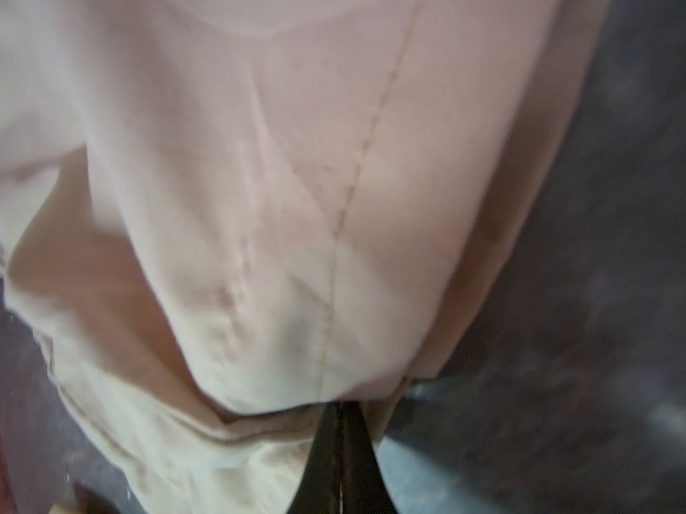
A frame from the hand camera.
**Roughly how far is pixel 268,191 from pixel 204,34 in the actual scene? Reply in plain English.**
The real-world distance between pixel 268,191 and pixel 204,34 is approximately 4.2 cm.

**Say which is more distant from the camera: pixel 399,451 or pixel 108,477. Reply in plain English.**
Given pixel 399,451 and pixel 108,477, the farther one from the lens is pixel 108,477.

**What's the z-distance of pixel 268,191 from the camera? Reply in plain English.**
Looking through the camera, pixel 268,191 is about 7.4 cm away.

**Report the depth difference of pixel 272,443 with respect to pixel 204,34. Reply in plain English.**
The additional distance from the camera to pixel 272,443, beyond pixel 204,34, is 3.4 cm.

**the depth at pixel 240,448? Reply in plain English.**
Looking through the camera, pixel 240,448 is about 11.1 cm away.

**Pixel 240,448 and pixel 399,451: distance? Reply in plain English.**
Pixel 399,451 lies at a distance from pixel 240,448 of about 6.1 cm.

